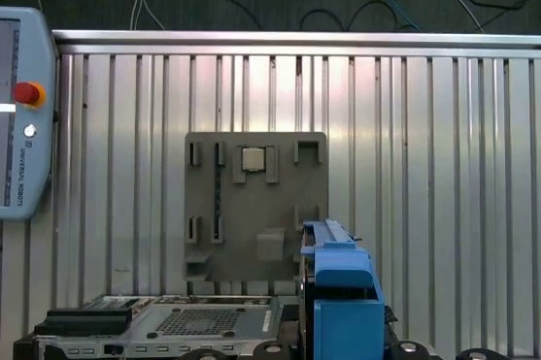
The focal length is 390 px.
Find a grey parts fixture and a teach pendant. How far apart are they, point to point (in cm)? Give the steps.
Grey parts fixture: at (254, 209), depth ≈ 56.4 cm
Teach pendant: at (19, 112), depth ≈ 52.8 cm
Gap across the image ≈ 35.0 cm
Depth gap = 56.4 - 52.8 = 3.6 cm
Distance = √(gap across the image² + depth gap²) = √(35.0² + 3.6²) = 35.2 cm
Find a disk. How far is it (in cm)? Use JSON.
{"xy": [337, 272], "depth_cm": 11.6}
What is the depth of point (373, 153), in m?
0.581
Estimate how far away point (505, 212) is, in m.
0.583
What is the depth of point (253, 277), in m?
0.563
